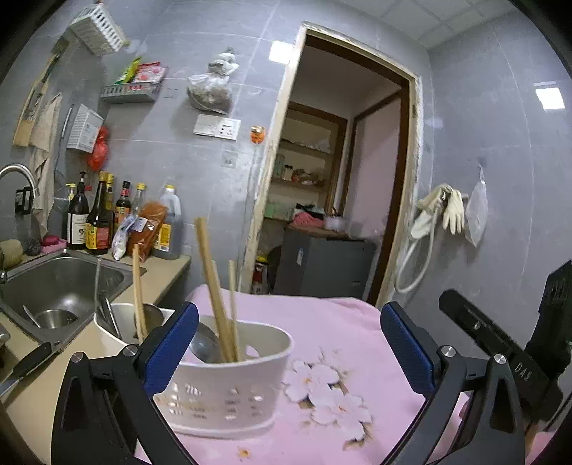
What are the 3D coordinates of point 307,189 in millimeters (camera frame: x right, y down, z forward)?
(204, -528, 2201)

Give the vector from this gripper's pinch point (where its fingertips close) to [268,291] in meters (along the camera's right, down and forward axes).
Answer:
(-0.165, 0.398, 1.733)

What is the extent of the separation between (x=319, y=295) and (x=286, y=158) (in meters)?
1.427

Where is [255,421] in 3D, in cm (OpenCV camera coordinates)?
(-3.3, 18.4, 16.5)

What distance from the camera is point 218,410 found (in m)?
0.145

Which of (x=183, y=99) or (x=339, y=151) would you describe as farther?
(x=339, y=151)

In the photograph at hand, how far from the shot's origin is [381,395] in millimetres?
255

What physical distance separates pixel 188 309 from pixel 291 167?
2192 millimetres

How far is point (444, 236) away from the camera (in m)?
0.840

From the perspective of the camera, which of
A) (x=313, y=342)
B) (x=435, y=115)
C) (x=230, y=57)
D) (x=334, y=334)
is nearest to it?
(x=313, y=342)

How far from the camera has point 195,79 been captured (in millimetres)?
578

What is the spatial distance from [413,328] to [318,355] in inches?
12.54

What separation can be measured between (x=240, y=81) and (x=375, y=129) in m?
1.319

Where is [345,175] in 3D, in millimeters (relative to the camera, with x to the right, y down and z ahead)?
(567, -643, 2037)

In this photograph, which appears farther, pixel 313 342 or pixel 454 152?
pixel 454 152

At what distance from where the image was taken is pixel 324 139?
211.4 cm

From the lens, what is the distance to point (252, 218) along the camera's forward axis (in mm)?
819

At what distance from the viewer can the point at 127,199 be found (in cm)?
65.2

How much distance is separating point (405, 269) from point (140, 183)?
1.265 m

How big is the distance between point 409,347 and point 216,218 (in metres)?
0.786

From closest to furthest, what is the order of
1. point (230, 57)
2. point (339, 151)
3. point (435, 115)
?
point (230, 57), point (435, 115), point (339, 151)

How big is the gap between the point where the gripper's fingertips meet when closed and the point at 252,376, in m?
0.079

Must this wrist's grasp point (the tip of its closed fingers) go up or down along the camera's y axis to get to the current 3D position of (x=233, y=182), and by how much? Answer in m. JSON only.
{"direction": "up", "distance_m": 0.251}

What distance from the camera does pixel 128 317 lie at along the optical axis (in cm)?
17.2

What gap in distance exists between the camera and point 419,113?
0.895m

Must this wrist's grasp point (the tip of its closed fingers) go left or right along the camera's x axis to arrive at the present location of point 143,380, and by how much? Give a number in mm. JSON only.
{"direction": "left", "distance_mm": 51}

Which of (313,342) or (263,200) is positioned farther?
(263,200)
